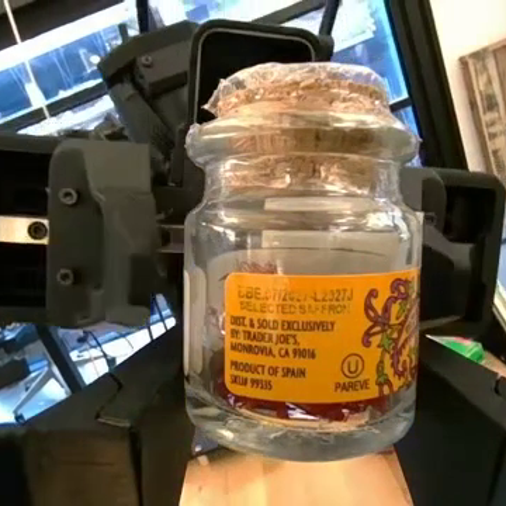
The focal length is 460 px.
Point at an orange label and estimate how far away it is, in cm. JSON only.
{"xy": [319, 329], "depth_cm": 6.5}
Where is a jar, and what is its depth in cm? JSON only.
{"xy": [304, 229], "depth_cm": 6.5}
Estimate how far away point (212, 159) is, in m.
0.074
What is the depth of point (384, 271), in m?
0.067
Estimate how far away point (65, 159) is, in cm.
13.7
